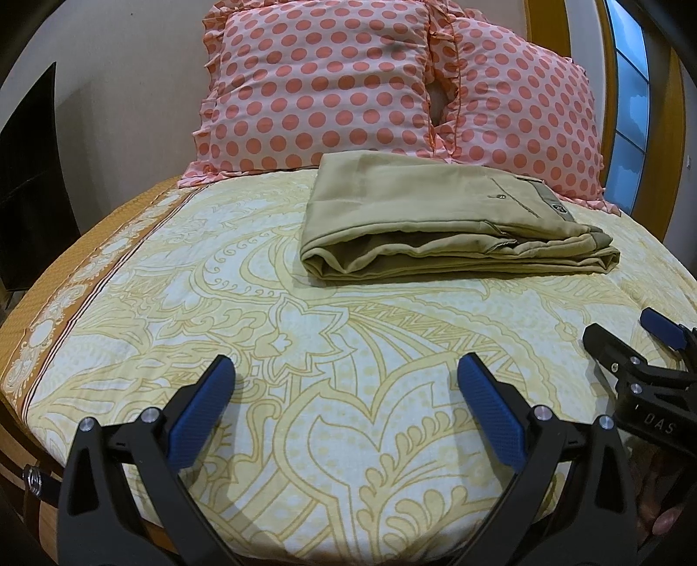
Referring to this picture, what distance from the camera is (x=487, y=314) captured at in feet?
0.47

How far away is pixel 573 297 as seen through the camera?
0.15 meters

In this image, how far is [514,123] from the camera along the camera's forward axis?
349 mm

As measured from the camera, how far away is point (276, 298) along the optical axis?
156 mm

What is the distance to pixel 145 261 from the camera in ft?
0.64

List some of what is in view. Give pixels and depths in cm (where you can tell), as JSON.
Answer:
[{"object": "dark panel", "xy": [31, 182]}, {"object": "yellow patterned sheet", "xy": [243, 313], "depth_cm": 14.5}]

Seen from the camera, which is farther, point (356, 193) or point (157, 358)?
point (356, 193)

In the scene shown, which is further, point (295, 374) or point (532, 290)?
point (532, 290)

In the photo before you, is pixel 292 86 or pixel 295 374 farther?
pixel 292 86

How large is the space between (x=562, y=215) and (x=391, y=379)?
30.6 centimetres

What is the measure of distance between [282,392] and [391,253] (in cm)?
10.2

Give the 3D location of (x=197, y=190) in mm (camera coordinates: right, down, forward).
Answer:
(-252, -160, 375)

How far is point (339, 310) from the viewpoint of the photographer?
0.487 ft

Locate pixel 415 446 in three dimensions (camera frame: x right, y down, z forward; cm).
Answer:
(2.6, 6.2, 8.8)

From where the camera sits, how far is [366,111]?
0.38 m

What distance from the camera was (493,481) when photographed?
0.07 m

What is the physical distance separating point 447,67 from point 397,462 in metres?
0.63

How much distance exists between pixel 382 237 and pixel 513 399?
12.0 cm
